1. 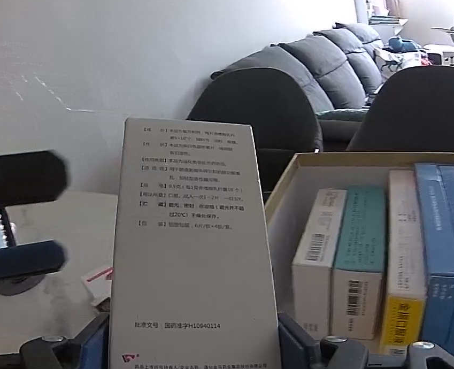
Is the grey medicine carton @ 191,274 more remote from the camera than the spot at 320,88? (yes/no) No
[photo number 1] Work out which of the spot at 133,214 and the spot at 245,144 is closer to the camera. The spot at 133,214
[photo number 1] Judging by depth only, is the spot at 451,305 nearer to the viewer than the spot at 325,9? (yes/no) Yes
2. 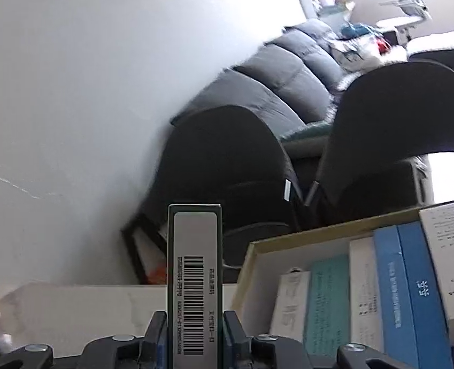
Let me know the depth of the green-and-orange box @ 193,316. 0.120 m
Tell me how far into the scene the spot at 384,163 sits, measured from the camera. 0.975 m
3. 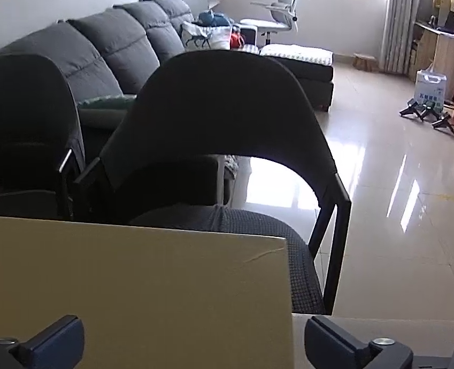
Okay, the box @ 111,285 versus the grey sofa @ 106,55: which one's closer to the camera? The box
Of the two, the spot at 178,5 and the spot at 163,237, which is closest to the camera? The spot at 163,237
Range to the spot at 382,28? 4.003 m
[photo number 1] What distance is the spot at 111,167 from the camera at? 1.090 m
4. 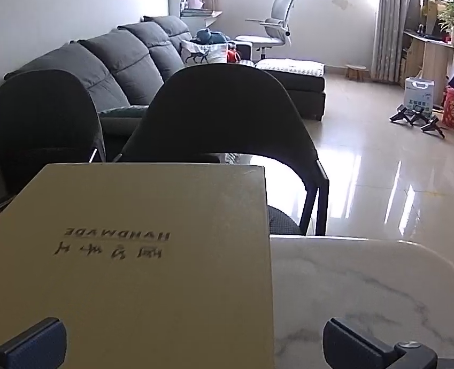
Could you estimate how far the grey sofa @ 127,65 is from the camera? 1.937 m
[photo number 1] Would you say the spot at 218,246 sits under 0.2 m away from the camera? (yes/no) Yes
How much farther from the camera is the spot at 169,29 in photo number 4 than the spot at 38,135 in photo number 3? 1.923 m
